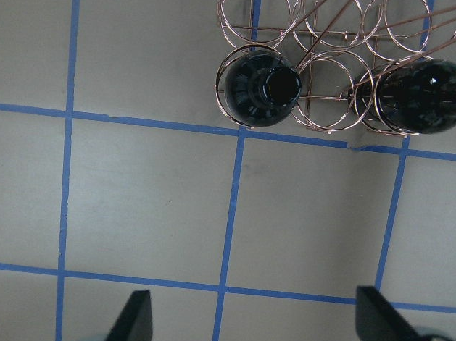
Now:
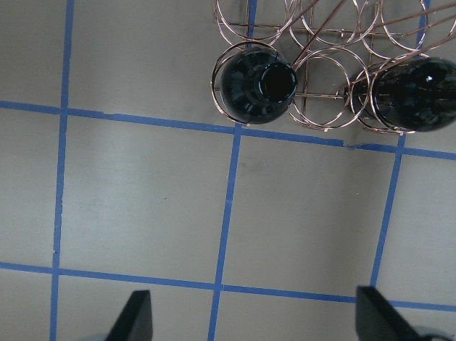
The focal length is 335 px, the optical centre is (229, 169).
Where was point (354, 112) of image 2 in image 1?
[358, 114]
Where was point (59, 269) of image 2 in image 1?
[64, 271]
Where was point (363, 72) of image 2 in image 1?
[367, 74]
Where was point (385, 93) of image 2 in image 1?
[389, 95]
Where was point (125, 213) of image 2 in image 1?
[130, 215]
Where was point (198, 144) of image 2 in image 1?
[202, 146]
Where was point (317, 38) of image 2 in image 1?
[320, 41]
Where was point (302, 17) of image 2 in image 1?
[306, 20]
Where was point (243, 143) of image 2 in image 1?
[247, 145]
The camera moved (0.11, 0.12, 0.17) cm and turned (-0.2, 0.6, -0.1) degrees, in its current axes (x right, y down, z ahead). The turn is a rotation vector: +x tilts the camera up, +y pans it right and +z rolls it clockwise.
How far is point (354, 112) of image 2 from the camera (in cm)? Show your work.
In image 1: (358, 114)
Lens distortion: small
Corrected for the turn = (358, 114) rotated by (0.2, -0.6, 0.1) degrees = (354, 113)
Disparity in y = 113 - 112 = 1 px, too small to triangulate
Depth by eye ~ 41.9 cm
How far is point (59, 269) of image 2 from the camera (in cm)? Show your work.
In image 1: (64, 271)
Lens distortion: small
Corrected for the turn = (64, 271) rotated by (0.2, -0.6, 0.1) degrees = (60, 270)
Disparity in x = 60 - 59 = 1 px, too small to triangulate
Depth by eye ~ 50.0 cm
